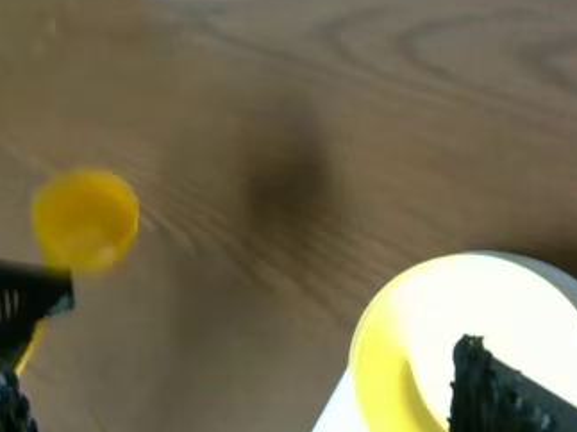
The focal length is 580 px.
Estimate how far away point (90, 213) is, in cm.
36.7
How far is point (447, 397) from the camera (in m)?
0.327
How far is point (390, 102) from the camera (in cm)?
48.6
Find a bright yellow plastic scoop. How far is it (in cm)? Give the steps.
Pixel: (86, 204)
Edges: (33, 221), (136, 221)
Size in pixels = 136 − 33 = 103 px
Actual size ≈ 6.3 cm
Distance = focal length × actual size / size in pixels = 580 × 6.3 / 103 = 35.5 cm
